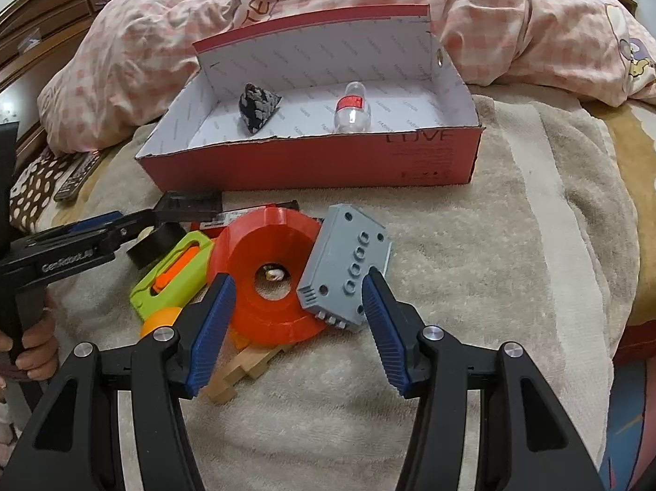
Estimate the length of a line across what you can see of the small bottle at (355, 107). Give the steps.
Real span ≈ 2.7 cm
Edges: (335, 107), (368, 107)
Span in the image = 368 - 335 = 33 px
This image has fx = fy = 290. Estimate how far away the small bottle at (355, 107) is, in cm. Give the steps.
Distance = focal length * real span / span in the image = 290 * 2.7 / 33 = 23.7 cm
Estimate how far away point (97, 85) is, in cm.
36.0
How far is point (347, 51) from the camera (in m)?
0.280
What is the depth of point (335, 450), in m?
0.092
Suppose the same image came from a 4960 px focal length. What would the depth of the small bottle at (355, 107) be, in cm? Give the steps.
Distance = focal length * real span / span in the image = 4960 * 2.7 / 33 = 405.8 cm
